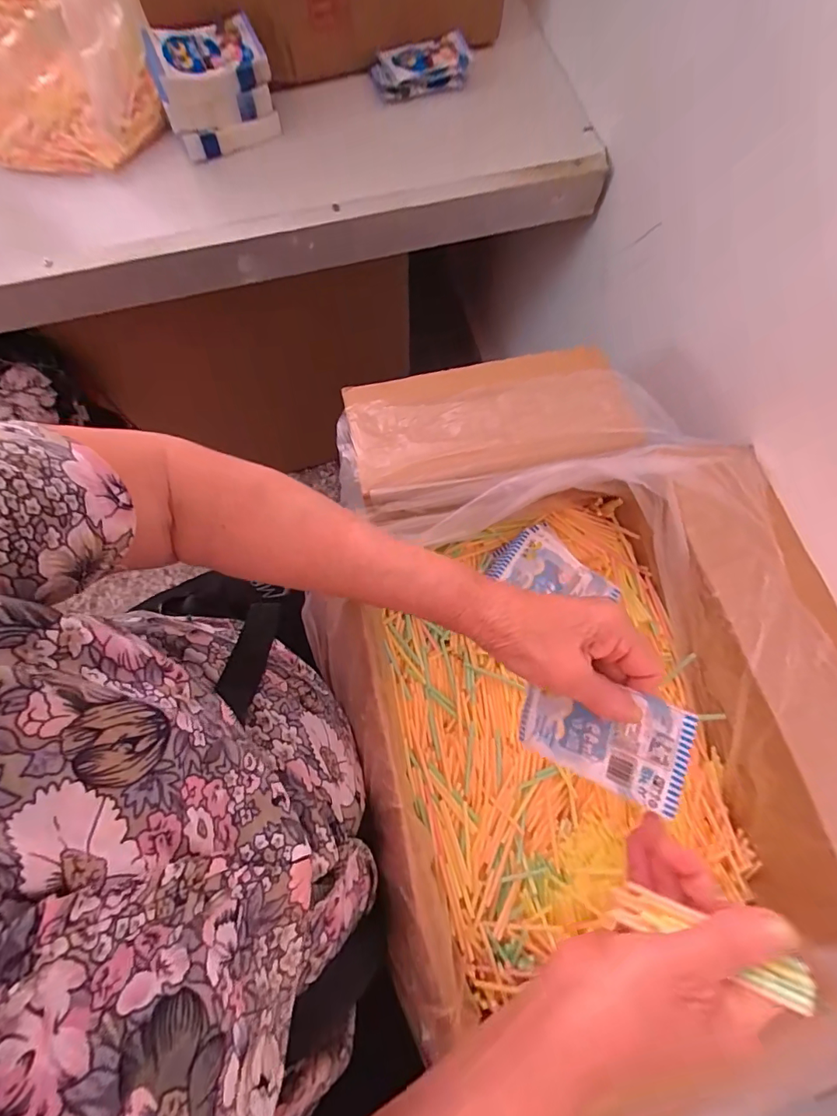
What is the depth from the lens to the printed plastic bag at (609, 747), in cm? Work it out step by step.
Edge pixels: (526, 695), (687, 770)
Real span parallel to the image plane ≈ 11.3 cm
Span in pixels = √((687 − 526)² + (770 − 695)²) = 178 px
Focal length ≈ 470 px
Depth = focal length × real span ÷ span in pixels = 470 × 11.3 ÷ 178 = 29.8 cm
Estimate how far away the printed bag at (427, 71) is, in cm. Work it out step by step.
Edge pixels: (371, 80), (471, 52)
Real span parallel to the image plane ≈ 11.2 cm
Span in pixels = √((471 − 371)² + (80 − 52)²) = 104 px
Depth = focal length × real span ÷ span in pixels = 470 × 11.2 ÷ 104 = 50.6 cm
